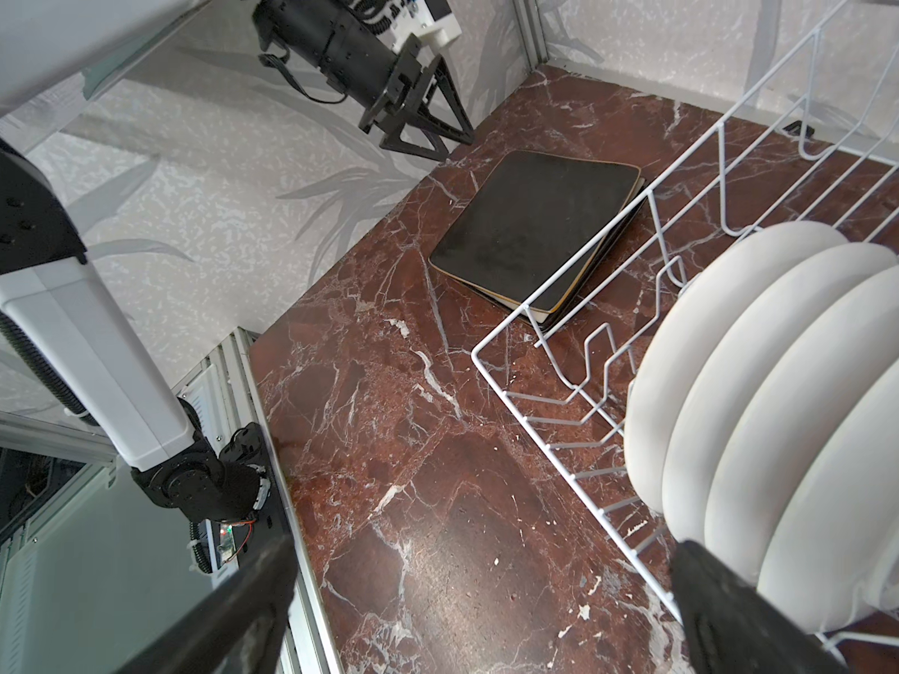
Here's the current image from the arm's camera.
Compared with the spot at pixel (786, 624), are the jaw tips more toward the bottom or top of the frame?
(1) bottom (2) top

2

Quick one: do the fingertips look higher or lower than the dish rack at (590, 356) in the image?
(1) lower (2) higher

1

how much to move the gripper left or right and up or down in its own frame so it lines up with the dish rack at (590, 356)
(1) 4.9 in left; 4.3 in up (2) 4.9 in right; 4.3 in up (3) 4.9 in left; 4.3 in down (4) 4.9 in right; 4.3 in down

4

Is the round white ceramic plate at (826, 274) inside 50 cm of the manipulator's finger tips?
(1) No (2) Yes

2

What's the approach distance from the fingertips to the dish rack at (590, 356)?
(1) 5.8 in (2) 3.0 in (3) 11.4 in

3

